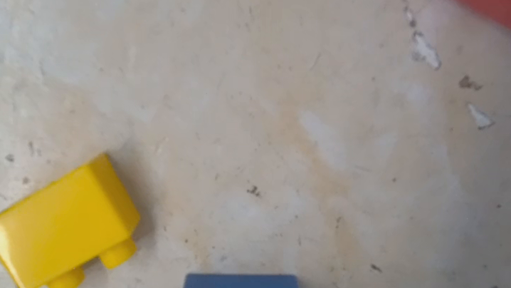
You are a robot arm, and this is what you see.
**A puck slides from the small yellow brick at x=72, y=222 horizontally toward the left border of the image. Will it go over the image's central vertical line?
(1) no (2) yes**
(1)

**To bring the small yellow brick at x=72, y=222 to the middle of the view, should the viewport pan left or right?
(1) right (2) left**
(2)

